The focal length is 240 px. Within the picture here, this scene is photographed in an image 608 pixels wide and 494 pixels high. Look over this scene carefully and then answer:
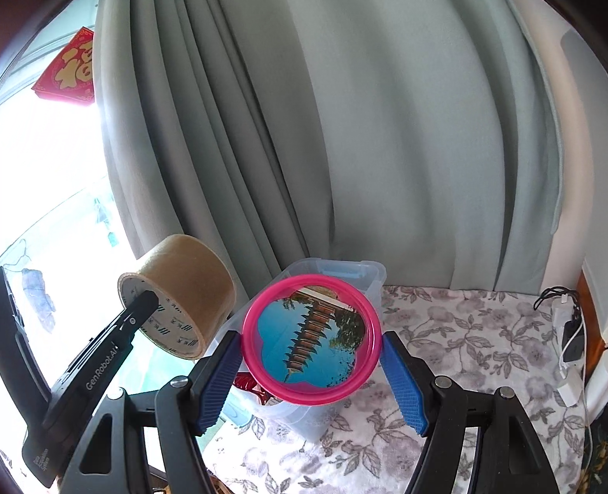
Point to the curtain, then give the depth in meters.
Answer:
(343,151), 0.420 meters

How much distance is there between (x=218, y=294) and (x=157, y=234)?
228 millimetres

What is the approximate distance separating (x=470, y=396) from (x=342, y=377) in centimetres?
6.1

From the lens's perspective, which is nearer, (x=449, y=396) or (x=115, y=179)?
(x=449, y=396)

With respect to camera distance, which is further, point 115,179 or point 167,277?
point 115,179

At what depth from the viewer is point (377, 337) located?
0.11 m

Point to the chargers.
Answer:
[572,345]

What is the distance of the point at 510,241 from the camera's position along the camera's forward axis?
1.081ft

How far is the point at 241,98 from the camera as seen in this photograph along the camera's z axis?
0.44 m

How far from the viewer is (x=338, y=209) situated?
519 mm

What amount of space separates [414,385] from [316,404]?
0.161 feet

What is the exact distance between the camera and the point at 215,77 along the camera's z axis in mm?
404

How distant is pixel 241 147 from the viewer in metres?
0.49

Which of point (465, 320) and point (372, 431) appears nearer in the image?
point (372, 431)

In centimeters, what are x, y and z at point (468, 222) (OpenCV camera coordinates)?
(29.8, -5.2, 35.9)

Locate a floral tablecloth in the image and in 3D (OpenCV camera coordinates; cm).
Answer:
(479, 345), at (32.5, 17.4, 32.6)

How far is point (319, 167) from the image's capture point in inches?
19.34

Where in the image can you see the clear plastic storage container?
(372, 274)

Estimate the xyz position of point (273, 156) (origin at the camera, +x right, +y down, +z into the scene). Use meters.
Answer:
(-0.072, -0.210, 0.526)

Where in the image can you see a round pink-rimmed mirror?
(311, 340)

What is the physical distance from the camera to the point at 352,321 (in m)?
0.12

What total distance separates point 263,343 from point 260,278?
438 millimetres
